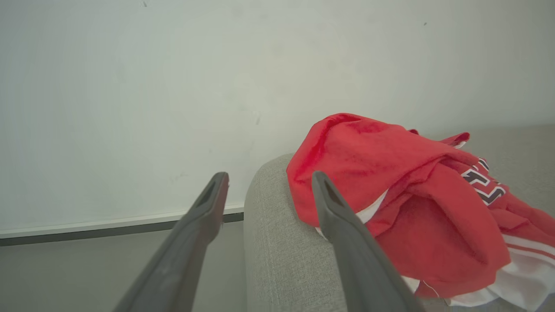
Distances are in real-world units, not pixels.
As the crow flies, pixel <310, 154> to pixel <174, 145> is 39.2 cm.
Along the camera's viewing axis, pixel <343, 17> is 40.1 cm out.
The distance between the camera and pixel <310, 154> comes out to 27.4 cm.
The z-distance from the camera to pixel <437, 86> is 50.0 cm.
Between pixel <176, 207> and pixel <325, 123>, the greater distance from the camera belongs to pixel <176, 207>.
